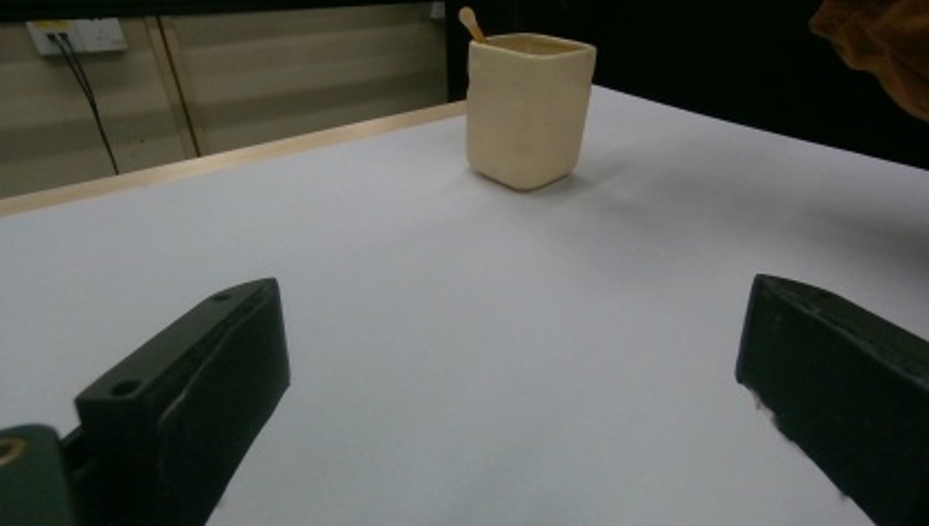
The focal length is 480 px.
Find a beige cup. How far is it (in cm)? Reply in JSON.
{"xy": [531, 71], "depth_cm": 34.5}
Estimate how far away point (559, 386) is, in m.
0.23
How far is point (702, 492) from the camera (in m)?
0.19
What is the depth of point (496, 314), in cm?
27.4
